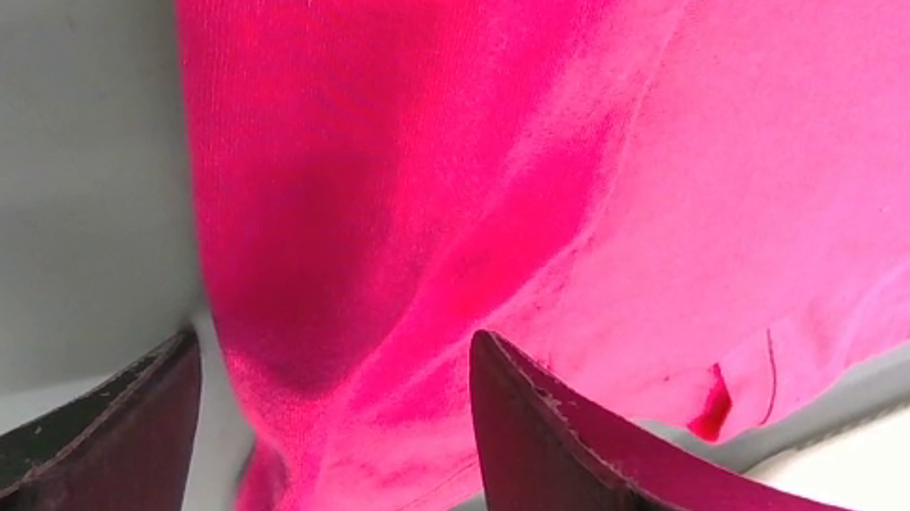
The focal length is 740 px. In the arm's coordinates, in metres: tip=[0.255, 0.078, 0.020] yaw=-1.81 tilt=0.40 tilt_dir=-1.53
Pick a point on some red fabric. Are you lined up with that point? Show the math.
Red fabric: at (574, 70)
Where the gripper would land: (331, 347)
Gap right in the image ~ 0.047 m
Gap up in the image ~ 0.052 m
Image right, in the arm's axes = (cos(yaw), sin(yaw)) = (cos(-1.81), sin(-1.81)) = (-0.237, -0.972)
Image up, in the arm's axes = (-sin(yaw), cos(yaw)) = (0.972, -0.237)
Move = gap right * image right + gap up * image up = 0.047 * (-0.237, -0.972) + 0.052 * (0.972, -0.237) = (0.039, -0.058) m
Goal = tip + move = (0.255, 0.078) + (0.039, -0.058) = (0.294, 0.020) m
Distance to move = sqrt(0.039**2 + (-0.058)**2) = 0.070 m
Lined up (within 0.02 m)? 0.070 >= 0.02, so no
